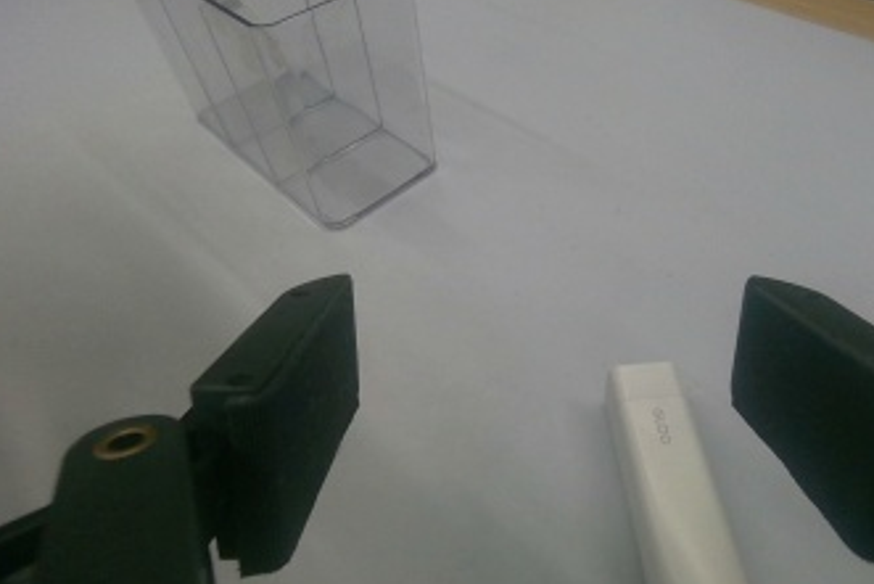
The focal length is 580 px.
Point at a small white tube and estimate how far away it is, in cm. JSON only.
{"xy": [690, 561], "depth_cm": 12.9}
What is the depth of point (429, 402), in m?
0.18
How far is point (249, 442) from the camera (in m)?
0.07
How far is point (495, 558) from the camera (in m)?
0.15
